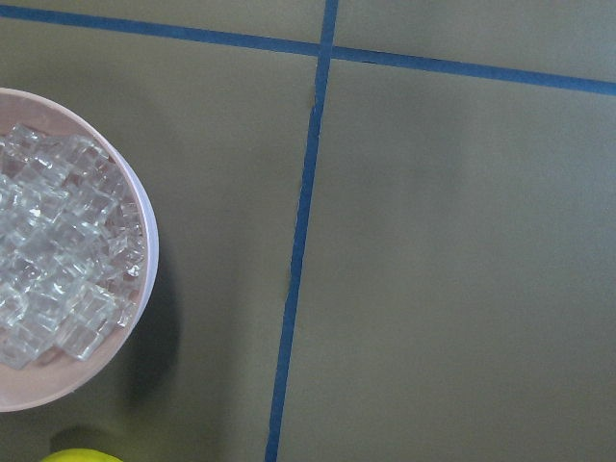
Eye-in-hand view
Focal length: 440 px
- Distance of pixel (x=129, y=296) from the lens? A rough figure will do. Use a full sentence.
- From the viewpoint of this photo, pixel (x=129, y=296) is 32cm away.
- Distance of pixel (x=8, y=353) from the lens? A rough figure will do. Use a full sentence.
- From the viewpoint of this photo, pixel (x=8, y=353) is 32cm away.
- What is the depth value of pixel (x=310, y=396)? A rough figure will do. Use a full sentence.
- From the lens, pixel (x=310, y=396) is about 37cm away.
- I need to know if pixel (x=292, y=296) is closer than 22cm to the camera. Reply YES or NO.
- NO
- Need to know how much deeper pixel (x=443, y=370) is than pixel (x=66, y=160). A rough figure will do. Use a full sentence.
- The distance from the camera to pixel (x=443, y=370) minus the distance to pixel (x=66, y=160) comes out to 6cm.
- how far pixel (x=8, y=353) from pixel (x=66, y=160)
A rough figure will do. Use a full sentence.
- The distance separating pixel (x=8, y=353) and pixel (x=66, y=160) is roughly 15cm.
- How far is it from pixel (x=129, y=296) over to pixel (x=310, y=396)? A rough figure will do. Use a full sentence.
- The 3D distance between pixel (x=129, y=296) and pixel (x=310, y=396) comes to 17cm.
